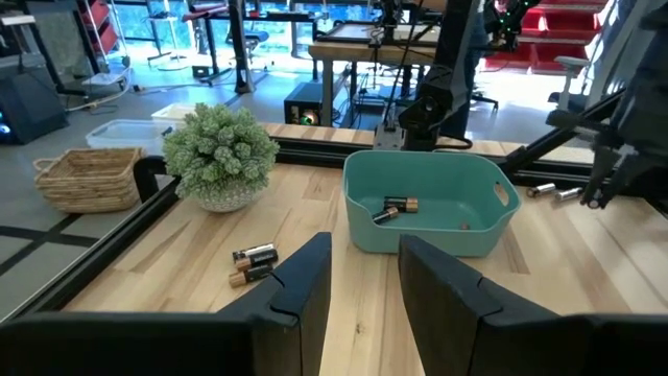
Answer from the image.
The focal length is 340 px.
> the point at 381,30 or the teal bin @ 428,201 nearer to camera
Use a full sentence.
Of the teal bin @ 428,201 and the point at 381,30, the one nearer the lens is the teal bin @ 428,201.
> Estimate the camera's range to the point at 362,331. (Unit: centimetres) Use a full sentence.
In this image, the depth of the point at 362,331 is roughly 32.4 cm.
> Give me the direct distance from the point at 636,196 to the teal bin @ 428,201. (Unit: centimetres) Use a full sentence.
The distance from the point at 636,196 to the teal bin @ 428,201 is 34.5 cm.
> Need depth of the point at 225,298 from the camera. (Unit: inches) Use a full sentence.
Along the camera's viewing axis, the point at 225,298 is 14.0 in out.
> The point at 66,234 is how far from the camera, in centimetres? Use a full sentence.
The point at 66,234 appears at a camera distance of 169.5 cm.
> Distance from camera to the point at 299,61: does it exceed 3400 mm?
Yep.
